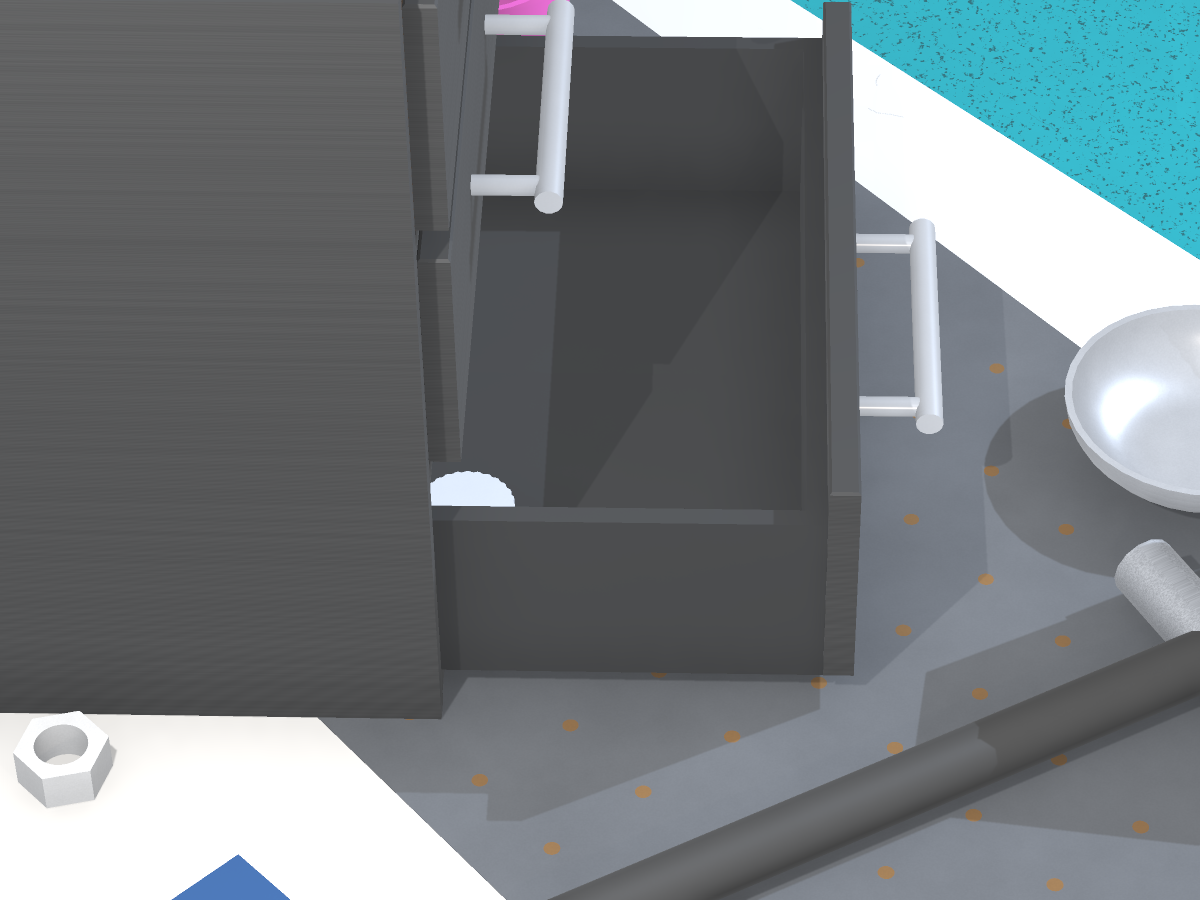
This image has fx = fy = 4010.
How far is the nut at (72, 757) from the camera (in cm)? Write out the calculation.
True span: about 3.7 cm
Edge pixels: (15, 767), (110, 751)
Span in the image = sqrt((110 - 15)^2 + (767 - 751)^2) = 96 px
Distance from the camera = focal length * true span / span in the image = 4010 * 3.7 / 96 = 154.6 cm
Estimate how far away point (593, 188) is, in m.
1.786
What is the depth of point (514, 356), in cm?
170.7
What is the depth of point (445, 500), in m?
1.600
